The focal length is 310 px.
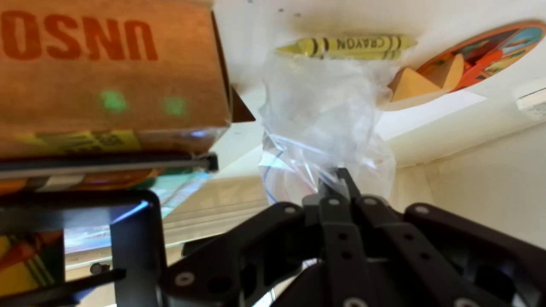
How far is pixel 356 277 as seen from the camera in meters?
0.077

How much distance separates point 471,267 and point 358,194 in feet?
0.156

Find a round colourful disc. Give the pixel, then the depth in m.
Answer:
[503,56], 0.237 m

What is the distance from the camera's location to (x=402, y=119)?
0.359m

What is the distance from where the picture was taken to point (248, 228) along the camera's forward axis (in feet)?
0.353

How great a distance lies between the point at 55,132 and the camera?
0.276 ft

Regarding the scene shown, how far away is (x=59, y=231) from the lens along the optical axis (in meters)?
0.151

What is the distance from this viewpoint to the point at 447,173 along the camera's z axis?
757mm

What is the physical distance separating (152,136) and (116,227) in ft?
0.238

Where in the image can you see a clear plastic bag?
[315, 110]

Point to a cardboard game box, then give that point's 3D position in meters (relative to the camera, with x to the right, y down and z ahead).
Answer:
(106,81), at (-0.050, -0.022, 0.093)

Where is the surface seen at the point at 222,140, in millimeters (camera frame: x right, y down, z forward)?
(-48, -12, 281)

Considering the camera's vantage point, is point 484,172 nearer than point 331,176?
No

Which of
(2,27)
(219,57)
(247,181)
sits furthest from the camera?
(247,181)

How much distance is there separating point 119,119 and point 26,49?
2.9 centimetres

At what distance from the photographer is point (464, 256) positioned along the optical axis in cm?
10.6

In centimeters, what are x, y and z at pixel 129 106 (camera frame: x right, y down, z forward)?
(-4.4, -1.5, 9.5)

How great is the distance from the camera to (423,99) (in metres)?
0.230

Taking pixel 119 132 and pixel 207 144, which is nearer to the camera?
pixel 119 132

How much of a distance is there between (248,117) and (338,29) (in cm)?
7.5
